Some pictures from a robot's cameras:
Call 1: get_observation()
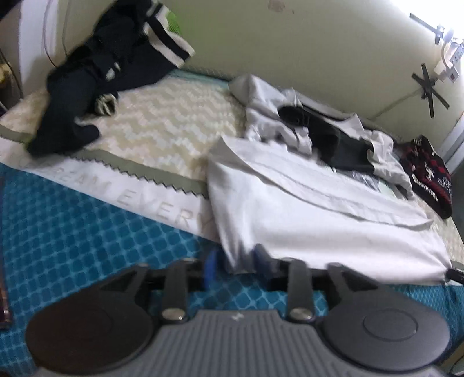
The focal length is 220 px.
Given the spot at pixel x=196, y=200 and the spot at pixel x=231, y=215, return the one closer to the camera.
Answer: the spot at pixel x=231, y=215
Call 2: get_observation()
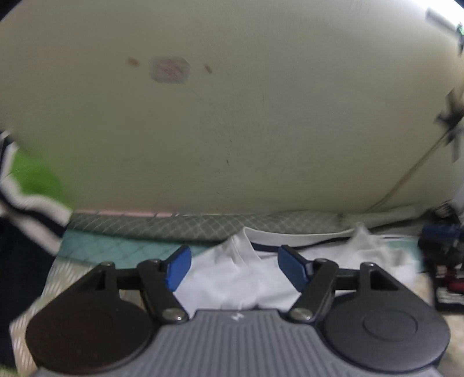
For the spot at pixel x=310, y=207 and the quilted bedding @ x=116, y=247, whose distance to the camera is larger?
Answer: the spot at pixel x=310, y=207
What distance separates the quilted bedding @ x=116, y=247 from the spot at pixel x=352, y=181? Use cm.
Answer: 35.0 cm
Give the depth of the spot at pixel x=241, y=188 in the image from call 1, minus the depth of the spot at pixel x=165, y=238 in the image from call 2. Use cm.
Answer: -8.1 cm
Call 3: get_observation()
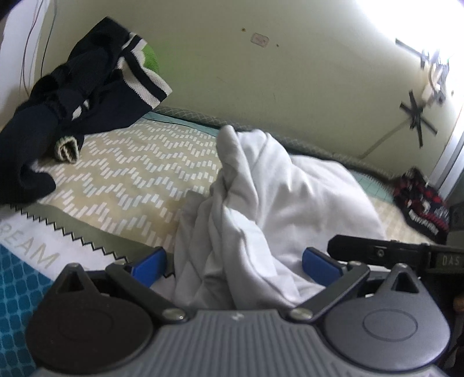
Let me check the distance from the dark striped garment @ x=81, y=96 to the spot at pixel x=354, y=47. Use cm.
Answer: 55.1 cm
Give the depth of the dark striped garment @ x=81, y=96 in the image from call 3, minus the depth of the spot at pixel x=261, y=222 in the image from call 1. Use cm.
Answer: 5.5 cm
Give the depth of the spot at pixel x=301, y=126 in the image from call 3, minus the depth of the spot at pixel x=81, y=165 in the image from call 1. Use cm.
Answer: 29.9 cm
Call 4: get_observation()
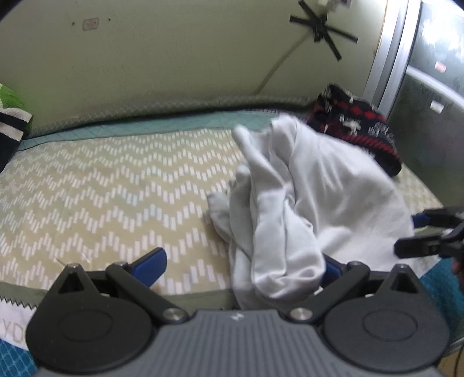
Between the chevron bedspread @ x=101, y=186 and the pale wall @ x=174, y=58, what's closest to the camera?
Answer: the chevron bedspread
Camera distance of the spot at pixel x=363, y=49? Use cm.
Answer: 42.2 cm
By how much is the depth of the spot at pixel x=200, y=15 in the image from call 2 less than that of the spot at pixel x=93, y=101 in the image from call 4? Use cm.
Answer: 19.6 cm
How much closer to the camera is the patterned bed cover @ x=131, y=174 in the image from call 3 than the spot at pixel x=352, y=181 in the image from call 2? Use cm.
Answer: 8.3 cm
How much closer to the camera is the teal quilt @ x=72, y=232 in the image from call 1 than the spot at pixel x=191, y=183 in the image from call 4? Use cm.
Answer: 11.4 cm
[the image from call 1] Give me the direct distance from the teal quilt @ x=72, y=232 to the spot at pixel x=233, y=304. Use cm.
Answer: 13.9 cm
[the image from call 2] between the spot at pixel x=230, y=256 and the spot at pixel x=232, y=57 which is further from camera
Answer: the spot at pixel x=230, y=256
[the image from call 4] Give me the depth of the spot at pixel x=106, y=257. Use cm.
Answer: 16.1 cm
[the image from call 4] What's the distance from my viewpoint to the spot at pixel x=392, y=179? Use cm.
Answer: 34.2 cm
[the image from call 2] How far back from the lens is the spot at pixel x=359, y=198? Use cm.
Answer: 32.2 cm
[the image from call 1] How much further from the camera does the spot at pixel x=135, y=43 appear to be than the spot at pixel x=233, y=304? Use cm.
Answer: 14.1 cm
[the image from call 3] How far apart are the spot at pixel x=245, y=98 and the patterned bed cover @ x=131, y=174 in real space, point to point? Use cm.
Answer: 31.9 cm
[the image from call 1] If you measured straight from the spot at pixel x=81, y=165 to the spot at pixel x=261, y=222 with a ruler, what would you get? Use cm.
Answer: 18.5 cm
